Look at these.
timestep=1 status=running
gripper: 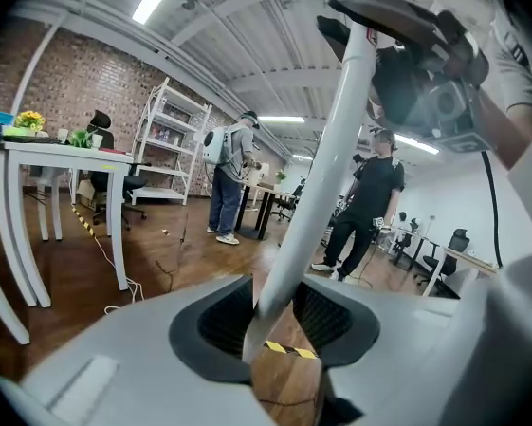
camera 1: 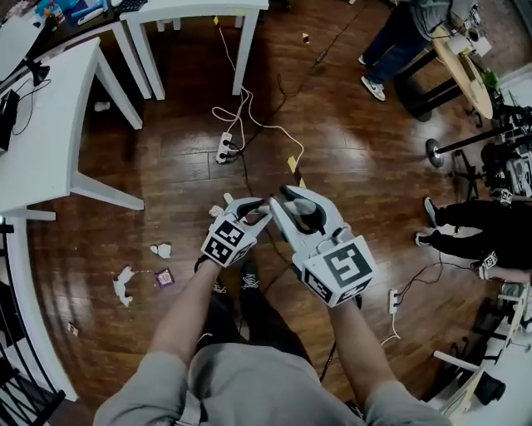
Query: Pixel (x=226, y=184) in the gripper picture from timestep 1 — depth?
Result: 1.62 m
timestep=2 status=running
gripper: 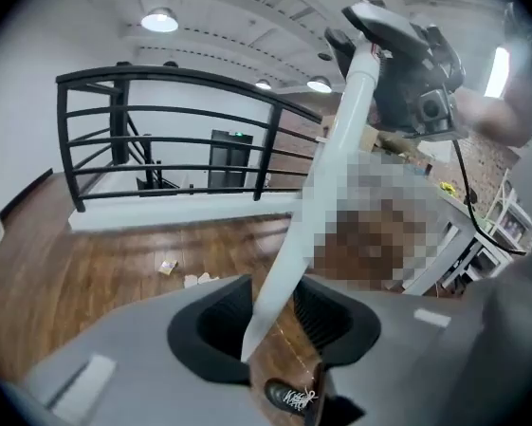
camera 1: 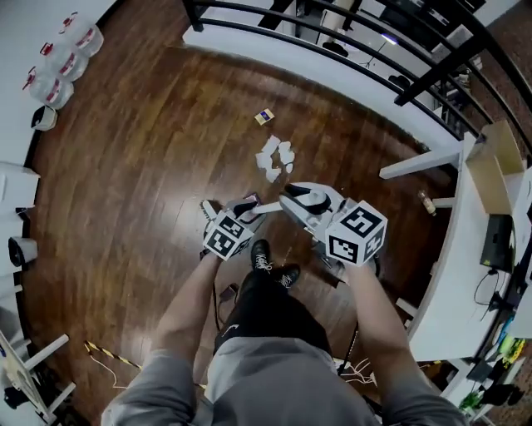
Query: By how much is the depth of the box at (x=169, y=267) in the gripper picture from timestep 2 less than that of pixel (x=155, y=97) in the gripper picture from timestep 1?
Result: 1.06 m
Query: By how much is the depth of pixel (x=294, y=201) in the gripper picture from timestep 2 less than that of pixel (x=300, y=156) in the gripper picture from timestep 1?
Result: 3.72 m
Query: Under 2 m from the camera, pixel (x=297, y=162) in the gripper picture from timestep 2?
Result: no
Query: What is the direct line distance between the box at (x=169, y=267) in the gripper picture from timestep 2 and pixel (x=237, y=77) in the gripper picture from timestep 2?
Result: 6.56 m
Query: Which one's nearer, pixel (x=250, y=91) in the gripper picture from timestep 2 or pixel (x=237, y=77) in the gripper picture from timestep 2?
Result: pixel (x=250, y=91) in the gripper picture from timestep 2
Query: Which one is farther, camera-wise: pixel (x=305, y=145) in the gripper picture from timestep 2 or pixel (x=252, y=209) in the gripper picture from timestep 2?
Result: pixel (x=305, y=145) in the gripper picture from timestep 2
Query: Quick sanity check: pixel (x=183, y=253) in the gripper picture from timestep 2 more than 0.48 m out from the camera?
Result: yes
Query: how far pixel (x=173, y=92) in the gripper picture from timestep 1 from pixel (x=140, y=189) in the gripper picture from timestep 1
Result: 1.71 m
